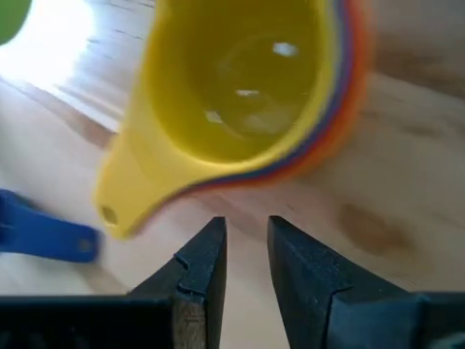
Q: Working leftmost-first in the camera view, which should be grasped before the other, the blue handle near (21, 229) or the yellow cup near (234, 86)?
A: the blue handle
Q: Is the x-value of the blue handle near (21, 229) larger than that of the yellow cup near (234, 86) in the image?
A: no
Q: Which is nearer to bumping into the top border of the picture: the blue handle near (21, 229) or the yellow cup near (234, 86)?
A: the yellow cup
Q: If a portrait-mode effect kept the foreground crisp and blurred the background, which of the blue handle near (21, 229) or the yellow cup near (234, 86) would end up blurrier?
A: the blue handle
